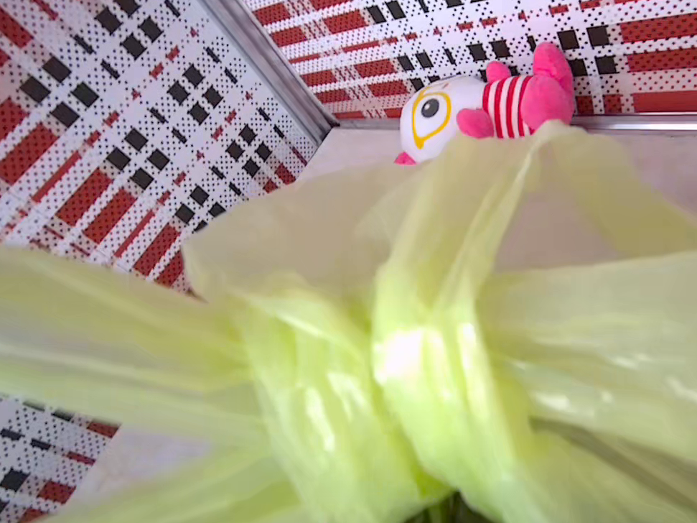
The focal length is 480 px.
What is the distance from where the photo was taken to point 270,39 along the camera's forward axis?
2.356 ft

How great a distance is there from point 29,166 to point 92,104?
93mm

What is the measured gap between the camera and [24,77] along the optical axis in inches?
22.99

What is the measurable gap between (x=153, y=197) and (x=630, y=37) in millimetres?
596

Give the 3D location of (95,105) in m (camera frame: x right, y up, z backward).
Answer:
(-0.289, 0.173, -0.628)

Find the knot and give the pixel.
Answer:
(384, 383)

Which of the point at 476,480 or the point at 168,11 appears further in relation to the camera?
the point at 168,11

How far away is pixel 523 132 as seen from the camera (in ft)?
1.420

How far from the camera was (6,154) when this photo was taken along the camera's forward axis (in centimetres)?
58.9

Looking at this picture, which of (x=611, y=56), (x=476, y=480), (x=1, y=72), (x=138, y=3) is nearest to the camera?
(x=476, y=480)

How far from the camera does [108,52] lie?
62.7 centimetres

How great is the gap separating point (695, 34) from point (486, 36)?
0.206 m

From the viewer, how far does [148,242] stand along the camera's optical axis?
2.289ft

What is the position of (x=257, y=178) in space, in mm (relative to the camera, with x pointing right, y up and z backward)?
(-131, 121, -779)

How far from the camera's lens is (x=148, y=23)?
2.116 ft

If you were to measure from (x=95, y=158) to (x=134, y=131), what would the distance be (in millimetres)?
54

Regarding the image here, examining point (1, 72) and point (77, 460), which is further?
point (77, 460)

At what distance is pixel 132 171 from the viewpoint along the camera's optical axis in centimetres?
66.9
